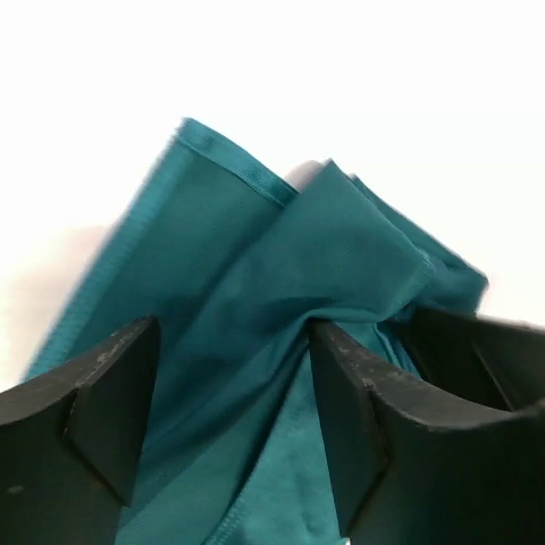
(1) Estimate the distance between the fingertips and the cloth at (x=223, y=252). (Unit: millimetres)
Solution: 26 mm
